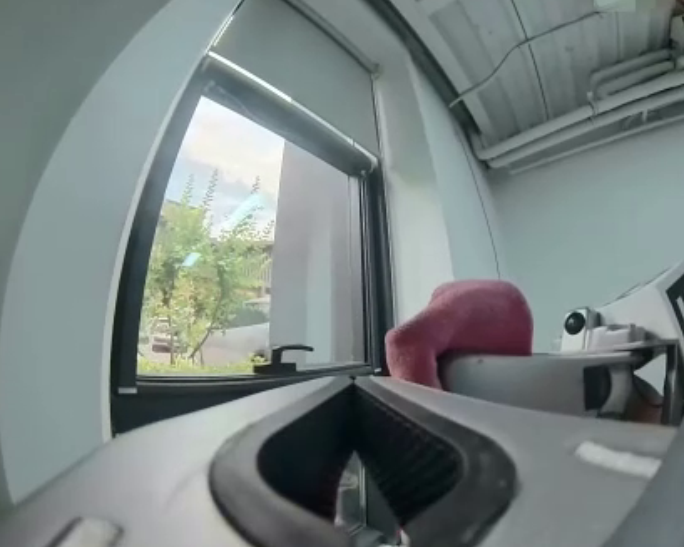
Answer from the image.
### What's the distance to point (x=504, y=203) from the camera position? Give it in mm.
1982 millimeters.

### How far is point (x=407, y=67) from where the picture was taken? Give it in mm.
1012 millimeters.

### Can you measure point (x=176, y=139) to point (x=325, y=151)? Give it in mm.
542 millimeters.

